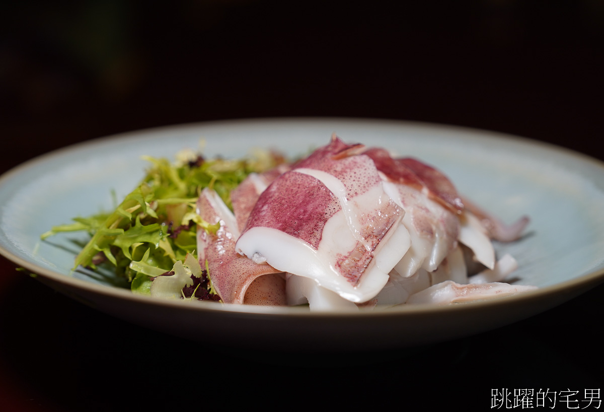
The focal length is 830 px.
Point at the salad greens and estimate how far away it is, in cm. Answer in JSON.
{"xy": [162, 221], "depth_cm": 34.9}
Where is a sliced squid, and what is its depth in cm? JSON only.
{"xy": [353, 236], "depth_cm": 29.1}
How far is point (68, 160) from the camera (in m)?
0.410
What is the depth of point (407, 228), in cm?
30.8
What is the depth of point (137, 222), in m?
0.334
